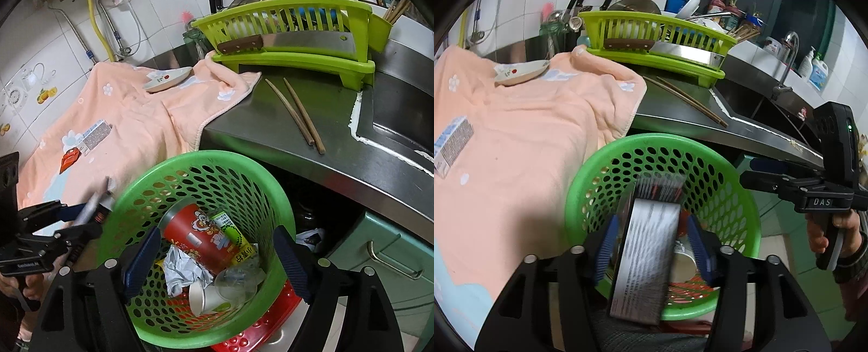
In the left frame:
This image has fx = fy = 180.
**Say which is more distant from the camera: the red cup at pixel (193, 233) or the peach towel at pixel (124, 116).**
peach towel

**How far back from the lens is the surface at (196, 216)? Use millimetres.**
254

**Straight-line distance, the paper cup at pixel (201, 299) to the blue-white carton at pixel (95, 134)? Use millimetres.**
452

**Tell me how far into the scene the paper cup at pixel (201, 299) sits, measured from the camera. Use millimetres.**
221

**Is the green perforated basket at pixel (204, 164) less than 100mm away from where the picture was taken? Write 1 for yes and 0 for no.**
0

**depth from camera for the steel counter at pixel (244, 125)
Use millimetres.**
238

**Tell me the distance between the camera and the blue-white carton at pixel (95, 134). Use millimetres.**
380

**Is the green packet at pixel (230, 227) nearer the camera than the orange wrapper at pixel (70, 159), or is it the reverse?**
green packet

